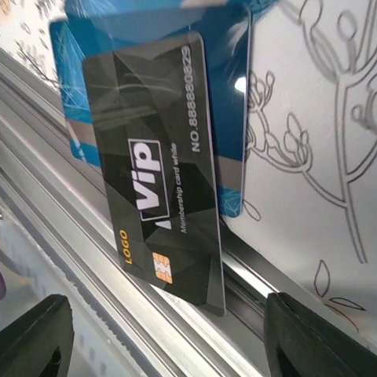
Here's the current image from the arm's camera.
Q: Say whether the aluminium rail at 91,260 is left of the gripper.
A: yep
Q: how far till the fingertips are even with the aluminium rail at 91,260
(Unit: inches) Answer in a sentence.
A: The remaining forward travel before the fingers are even with the aluminium rail at 91,260 is 2.6 in.
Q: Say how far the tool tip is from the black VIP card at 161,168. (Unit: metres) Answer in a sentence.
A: The distance separating the black VIP card at 161,168 from the fingertips is 0.043 m.
